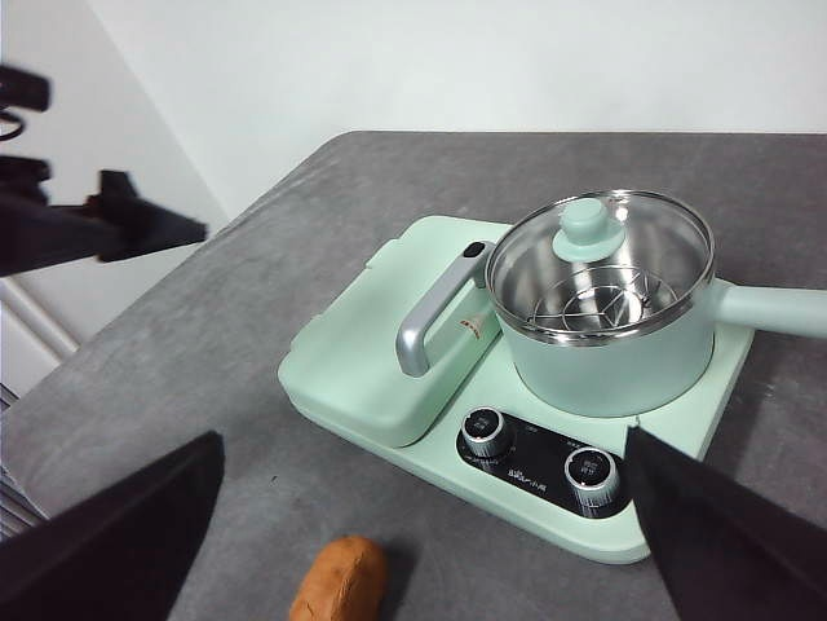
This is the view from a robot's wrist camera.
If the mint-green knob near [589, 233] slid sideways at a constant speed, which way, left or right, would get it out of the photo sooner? right
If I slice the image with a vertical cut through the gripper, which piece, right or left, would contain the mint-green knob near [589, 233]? right
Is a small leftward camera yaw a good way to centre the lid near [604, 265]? no
